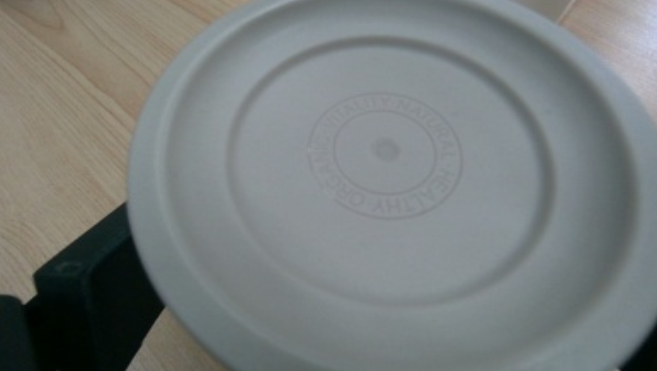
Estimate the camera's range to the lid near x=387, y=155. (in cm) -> 6.1cm.
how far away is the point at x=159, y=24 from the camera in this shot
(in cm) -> 20.0cm.
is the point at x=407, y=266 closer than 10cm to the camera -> Yes.
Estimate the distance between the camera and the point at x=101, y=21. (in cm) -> 20.2cm.
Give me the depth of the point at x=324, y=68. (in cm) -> 6.5cm.
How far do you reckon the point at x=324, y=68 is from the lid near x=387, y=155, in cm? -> 1.9cm.
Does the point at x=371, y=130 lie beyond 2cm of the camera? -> Yes.
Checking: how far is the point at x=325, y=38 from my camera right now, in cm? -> 6.7cm.
